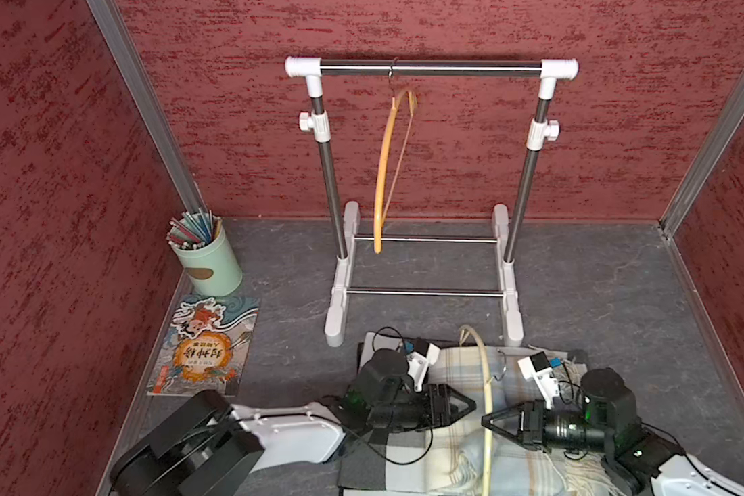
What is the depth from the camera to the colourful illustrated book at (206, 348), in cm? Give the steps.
Edge pixels: (168, 338), (245, 359)
Physical size ≈ 16.8 cm
Apparent size = sqrt((245 - 168)^2 + (359 - 338)^2) = 80 px
Focal length ≈ 490 px
Distance from the camera = focal length * physical size / apparent size = 490 * 16.8 / 80 = 102.9 cm
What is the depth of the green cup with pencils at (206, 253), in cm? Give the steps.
Edge pixels: (186, 212), (227, 294)
Physical size ≈ 19.3 cm
Apparent size = sqrt((227 - 186)^2 + (294 - 212)^2) = 92 px
Distance from the camera = focal length * physical size / apparent size = 490 * 19.3 / 92 = 102.8 cm
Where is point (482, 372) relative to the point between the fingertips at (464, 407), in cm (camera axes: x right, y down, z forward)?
2.9, -6.3, -1.4
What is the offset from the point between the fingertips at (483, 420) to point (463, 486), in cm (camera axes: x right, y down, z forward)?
-3.1, 10.8, 0.7
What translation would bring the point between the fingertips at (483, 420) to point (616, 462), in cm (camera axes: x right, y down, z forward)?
15.7, 1.2, -13.7
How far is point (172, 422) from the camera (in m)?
0.479
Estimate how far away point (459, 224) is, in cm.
123.8
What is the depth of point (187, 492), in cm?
44.3
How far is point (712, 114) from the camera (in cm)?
103.8
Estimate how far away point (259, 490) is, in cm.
83.3
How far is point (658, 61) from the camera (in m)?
0.943
